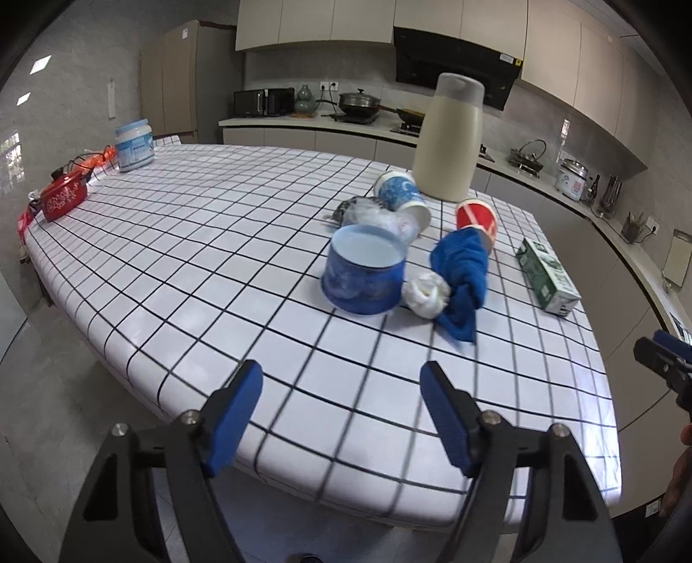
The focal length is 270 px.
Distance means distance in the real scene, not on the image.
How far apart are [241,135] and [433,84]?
1.56 m

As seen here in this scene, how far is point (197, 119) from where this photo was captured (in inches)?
60.99

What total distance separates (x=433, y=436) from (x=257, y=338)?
0.509 ft

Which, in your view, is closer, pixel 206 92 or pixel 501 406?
pixel 501 406

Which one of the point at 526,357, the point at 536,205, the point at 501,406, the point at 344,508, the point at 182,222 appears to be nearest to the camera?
the point at 344,508

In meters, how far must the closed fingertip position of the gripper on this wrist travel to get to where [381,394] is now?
0.07

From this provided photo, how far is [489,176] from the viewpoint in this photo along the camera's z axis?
1.35m

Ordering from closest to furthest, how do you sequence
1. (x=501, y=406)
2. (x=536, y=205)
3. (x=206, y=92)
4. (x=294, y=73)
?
(x=501, y=406), (x=536, y=205), (x=206, y=92), (x=294, y=73)

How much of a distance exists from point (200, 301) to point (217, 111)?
2.37 meters

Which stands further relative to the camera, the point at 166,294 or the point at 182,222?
the point at 182,222

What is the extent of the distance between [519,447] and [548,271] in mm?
310

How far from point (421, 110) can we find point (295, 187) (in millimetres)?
1922

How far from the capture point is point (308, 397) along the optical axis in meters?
0.17

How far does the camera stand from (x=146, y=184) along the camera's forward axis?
461 millimetres

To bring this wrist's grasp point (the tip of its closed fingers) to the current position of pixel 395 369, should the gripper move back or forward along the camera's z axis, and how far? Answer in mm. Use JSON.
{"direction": "forward", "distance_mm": 67}

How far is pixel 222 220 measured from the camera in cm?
34.1

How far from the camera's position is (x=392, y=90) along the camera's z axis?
1.61 metres

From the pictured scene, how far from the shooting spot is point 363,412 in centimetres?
16.9

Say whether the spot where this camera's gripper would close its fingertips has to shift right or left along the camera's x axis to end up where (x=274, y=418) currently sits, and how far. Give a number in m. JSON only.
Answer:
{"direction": "left", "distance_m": 0.041}

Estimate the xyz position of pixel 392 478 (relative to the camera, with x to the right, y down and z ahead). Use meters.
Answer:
(0.035, 0.115, 0.136)

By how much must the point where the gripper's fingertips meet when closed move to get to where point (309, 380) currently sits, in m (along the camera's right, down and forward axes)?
(-0.020, 0.026, 0.054)

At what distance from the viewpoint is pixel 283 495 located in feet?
2.46

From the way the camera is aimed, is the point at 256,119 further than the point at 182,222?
Yes

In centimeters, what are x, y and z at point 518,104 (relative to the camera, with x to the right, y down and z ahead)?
(141.4, -149.3, 127.2)

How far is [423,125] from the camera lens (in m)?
0.42

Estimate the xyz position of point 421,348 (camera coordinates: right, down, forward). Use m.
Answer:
(0.072, 0.044, 0.214)

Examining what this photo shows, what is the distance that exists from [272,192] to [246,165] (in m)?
0.20
